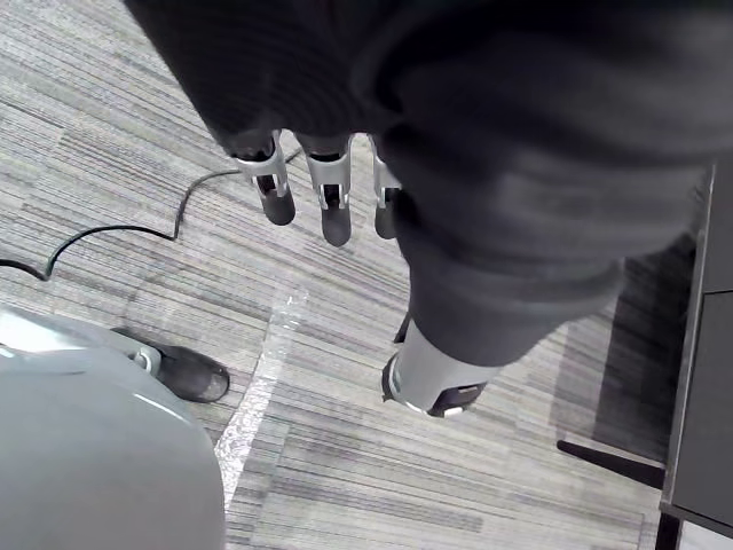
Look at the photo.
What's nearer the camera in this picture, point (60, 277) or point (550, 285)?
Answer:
point (550, 285)
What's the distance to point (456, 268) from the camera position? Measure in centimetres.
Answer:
7.0
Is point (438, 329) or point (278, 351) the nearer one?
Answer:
point (438, 329)
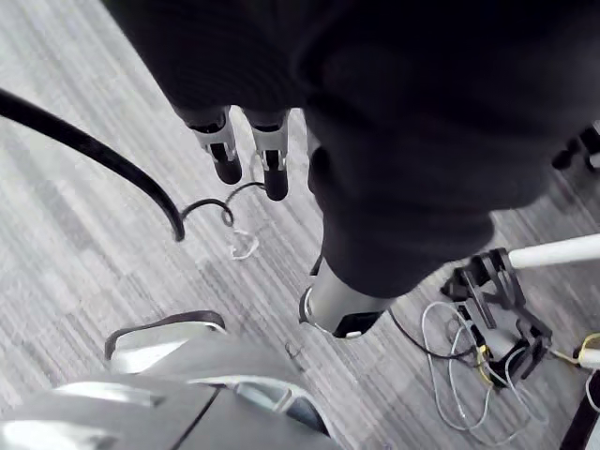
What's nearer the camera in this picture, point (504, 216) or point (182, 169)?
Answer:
point (182, 169)
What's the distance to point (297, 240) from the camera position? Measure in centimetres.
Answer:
69.1
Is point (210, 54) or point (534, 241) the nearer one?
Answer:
point (210, 54)
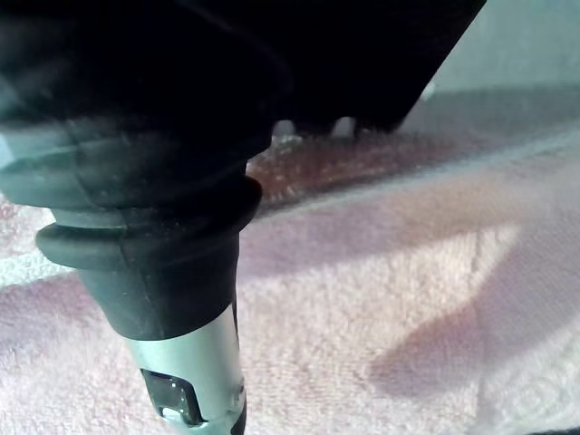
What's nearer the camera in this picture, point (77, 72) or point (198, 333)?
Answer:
point (77, 72)
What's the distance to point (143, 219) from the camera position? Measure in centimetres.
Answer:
5.6
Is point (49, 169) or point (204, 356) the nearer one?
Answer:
point (49, 169)
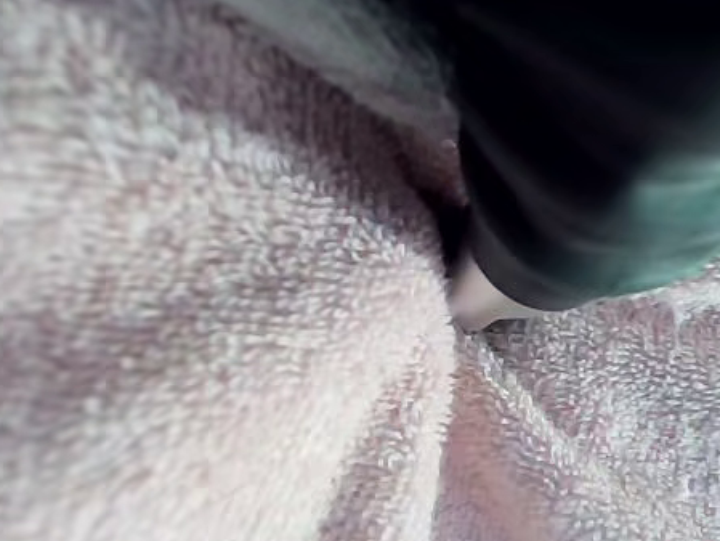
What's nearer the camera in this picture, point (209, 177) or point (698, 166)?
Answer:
point (698, 166)
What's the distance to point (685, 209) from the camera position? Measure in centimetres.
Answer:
6.0
